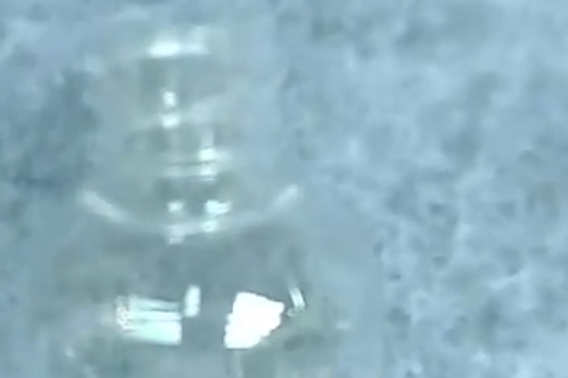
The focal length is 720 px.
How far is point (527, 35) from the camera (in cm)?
8.6
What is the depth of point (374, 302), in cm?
10.0
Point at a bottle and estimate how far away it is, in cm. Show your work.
Location: (205, 324)
Endpoints: (32, 337), (378, 337)
Size in the image = 378 - 32 = 346 px
True size ≈ 5.0 cm
Distance = focal length * true size / size in the image = 720 * 5.0 / 346 = 10.4 cm
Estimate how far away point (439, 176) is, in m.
0.094
